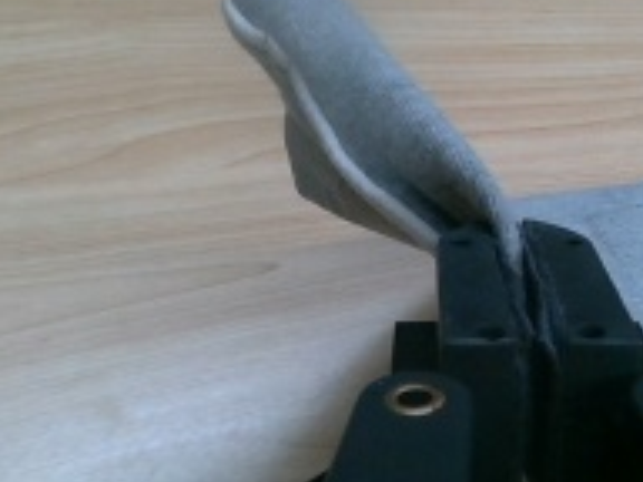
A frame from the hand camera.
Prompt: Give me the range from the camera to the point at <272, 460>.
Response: Estimated at 22.5 cm.

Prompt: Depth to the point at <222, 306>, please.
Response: About 25.2 cm.

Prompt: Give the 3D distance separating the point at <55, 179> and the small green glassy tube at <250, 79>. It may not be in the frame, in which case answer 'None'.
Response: None

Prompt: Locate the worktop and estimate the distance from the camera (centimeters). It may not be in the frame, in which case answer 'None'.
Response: <8, 175>, 27.3 cm

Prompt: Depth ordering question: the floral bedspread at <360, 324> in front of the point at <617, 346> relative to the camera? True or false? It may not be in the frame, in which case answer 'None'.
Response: None

